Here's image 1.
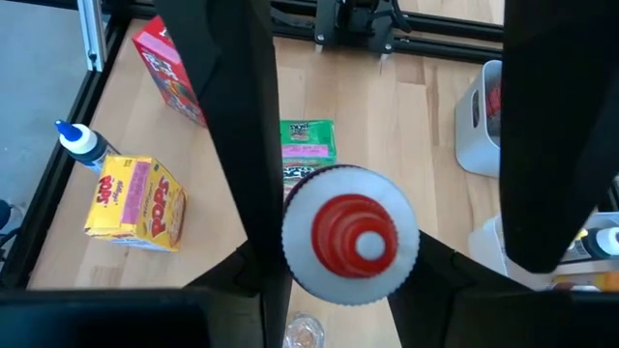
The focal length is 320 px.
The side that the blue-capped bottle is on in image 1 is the left.
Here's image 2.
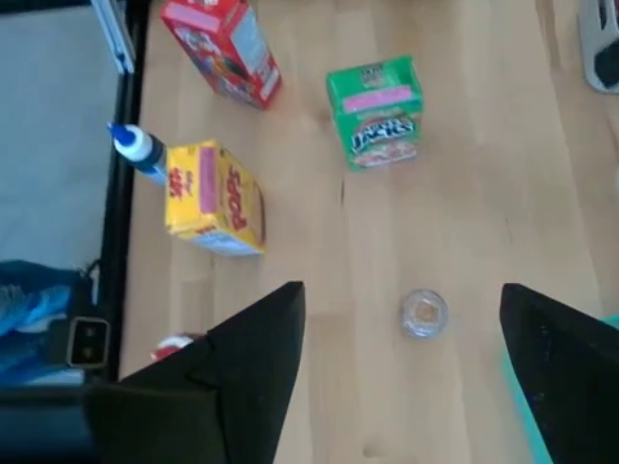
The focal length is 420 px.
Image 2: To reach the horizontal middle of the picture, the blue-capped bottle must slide right.
